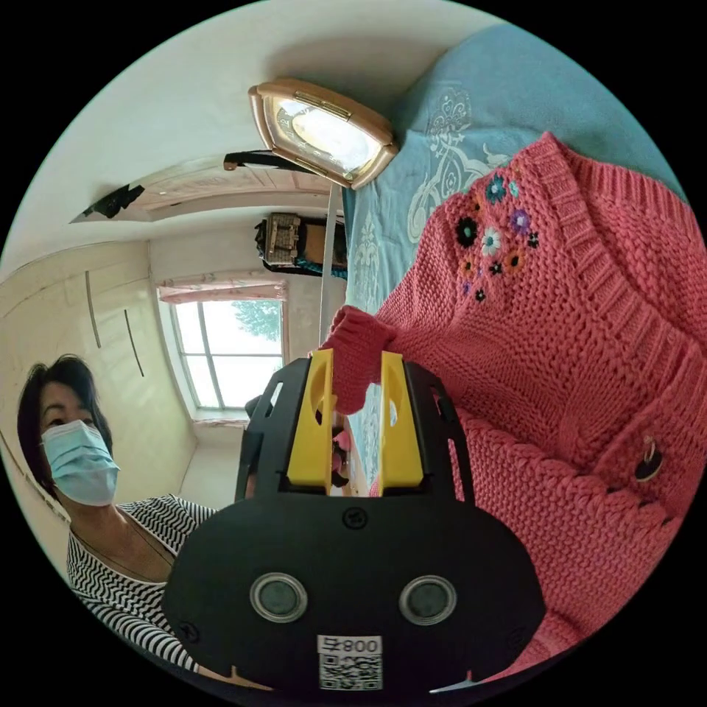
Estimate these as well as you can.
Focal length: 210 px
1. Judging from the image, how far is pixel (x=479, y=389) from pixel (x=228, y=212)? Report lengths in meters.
2.475 meters
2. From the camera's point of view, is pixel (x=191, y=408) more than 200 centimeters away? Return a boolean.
true
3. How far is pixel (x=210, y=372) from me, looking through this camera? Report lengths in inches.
135.5 inches
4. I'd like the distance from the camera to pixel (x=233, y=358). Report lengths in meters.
3.381 meters
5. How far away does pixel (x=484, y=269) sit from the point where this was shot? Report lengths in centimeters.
14.6 centimeters
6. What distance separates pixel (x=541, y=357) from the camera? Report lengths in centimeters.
10.2 centimeters
